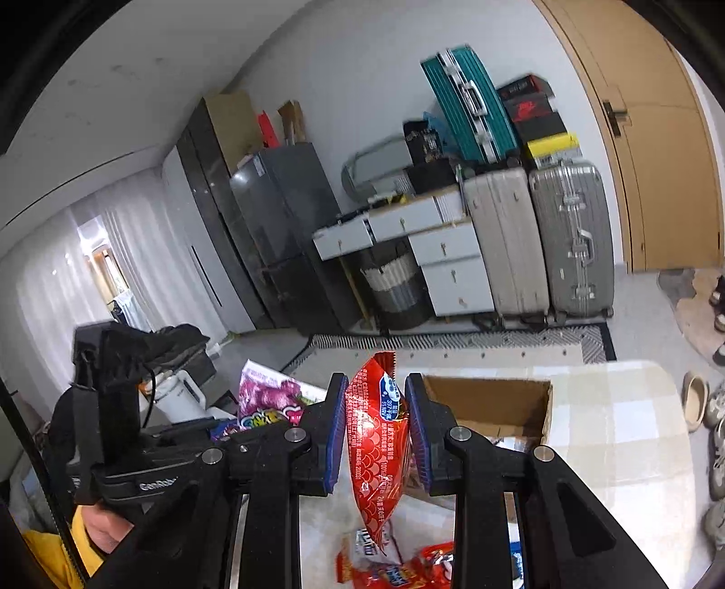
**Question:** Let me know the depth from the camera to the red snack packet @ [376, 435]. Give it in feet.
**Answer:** 0.3 feet

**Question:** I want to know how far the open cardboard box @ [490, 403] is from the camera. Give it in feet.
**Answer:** 1.2 feet

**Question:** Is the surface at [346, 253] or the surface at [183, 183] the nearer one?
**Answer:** The surface at [346, 253]

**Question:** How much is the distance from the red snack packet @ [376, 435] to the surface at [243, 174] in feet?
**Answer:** 7.9 feet

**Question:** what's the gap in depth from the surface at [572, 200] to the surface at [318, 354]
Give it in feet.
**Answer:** 3.9 feet

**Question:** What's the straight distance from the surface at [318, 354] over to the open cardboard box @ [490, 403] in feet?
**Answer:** 6.1 feet

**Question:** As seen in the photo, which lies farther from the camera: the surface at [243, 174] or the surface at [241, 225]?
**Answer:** The surface at [241, 225]

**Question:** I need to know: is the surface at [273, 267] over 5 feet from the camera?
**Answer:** Yes

